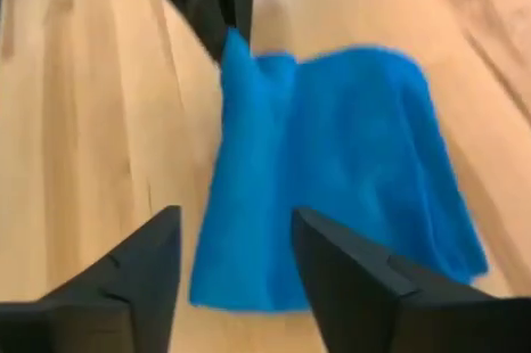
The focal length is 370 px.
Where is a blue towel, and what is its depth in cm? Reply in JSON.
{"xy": [332, 147], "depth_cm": 20.9}
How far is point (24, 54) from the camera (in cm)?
35.9
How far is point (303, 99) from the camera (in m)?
0.23
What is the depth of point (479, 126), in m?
0.19
